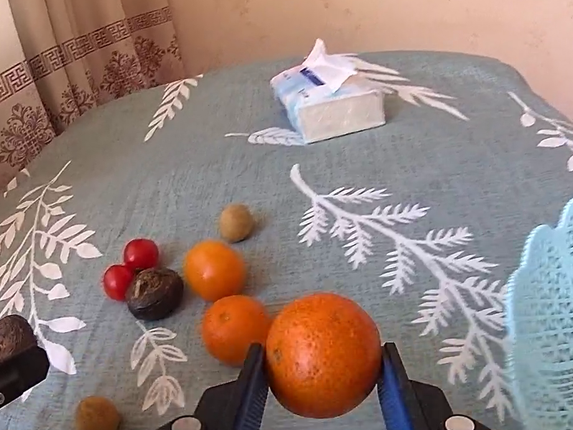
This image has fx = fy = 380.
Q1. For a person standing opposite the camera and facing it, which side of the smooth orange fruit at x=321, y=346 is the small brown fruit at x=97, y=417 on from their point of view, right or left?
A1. Right.

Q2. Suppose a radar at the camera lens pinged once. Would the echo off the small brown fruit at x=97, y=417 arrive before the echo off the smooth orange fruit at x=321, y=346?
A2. No.

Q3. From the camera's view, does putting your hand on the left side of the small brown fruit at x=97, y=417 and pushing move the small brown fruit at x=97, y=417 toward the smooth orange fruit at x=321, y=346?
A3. Yes.

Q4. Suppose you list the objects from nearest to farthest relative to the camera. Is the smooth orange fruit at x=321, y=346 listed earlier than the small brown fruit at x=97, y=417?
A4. Yes.

